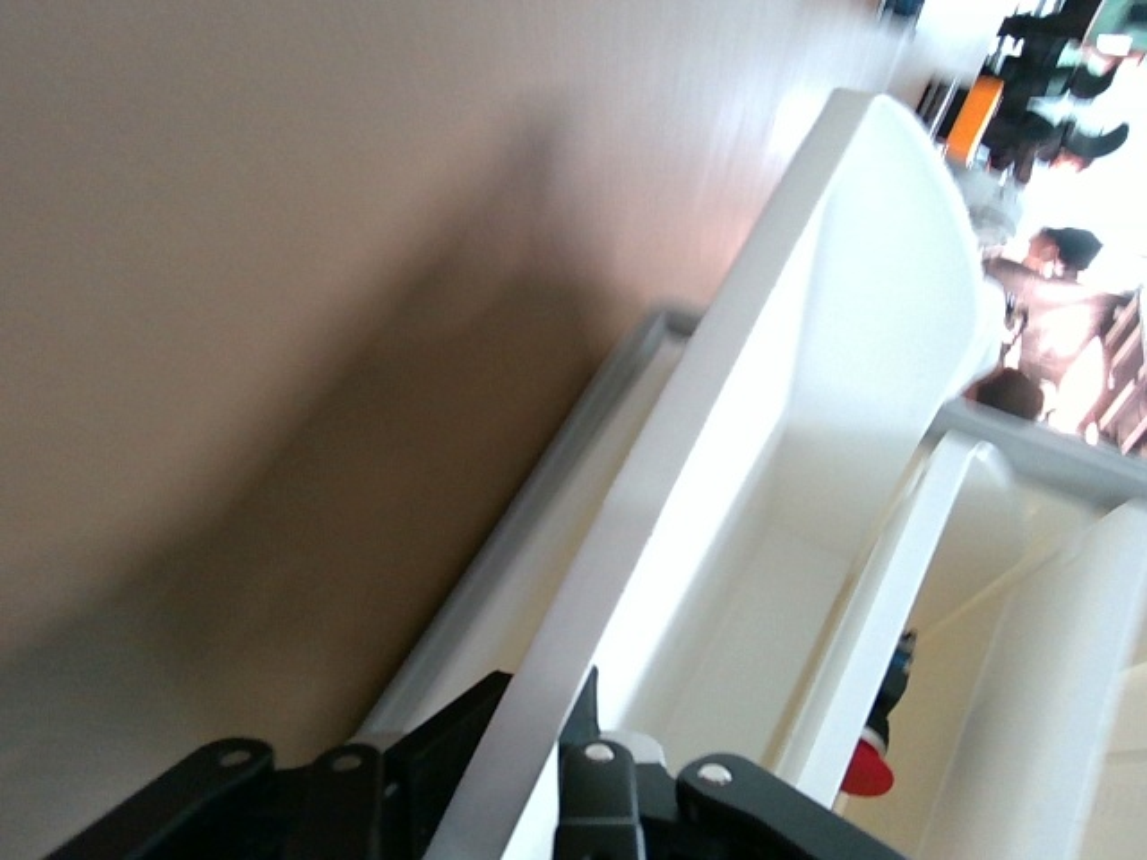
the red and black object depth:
30.3 centimetres
